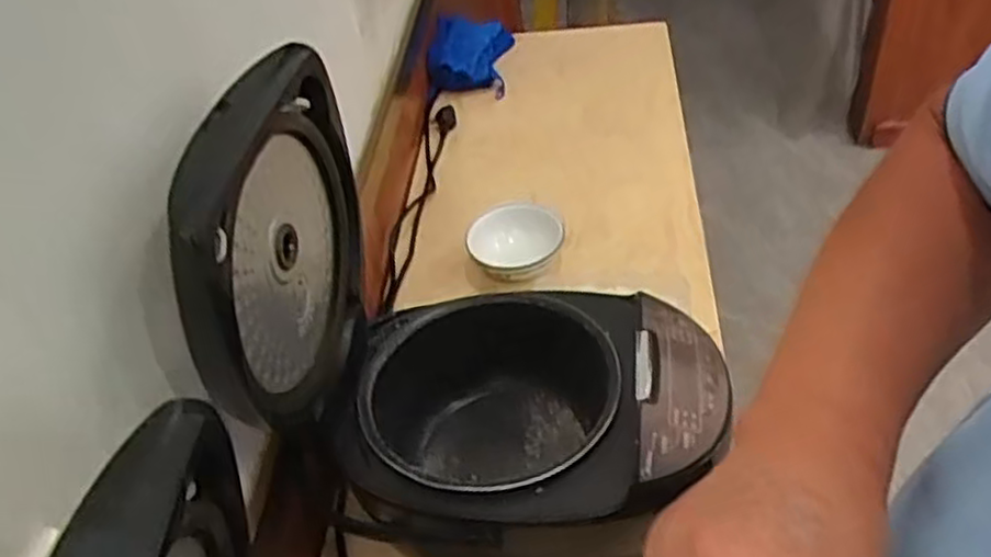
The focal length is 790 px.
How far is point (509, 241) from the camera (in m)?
0.930
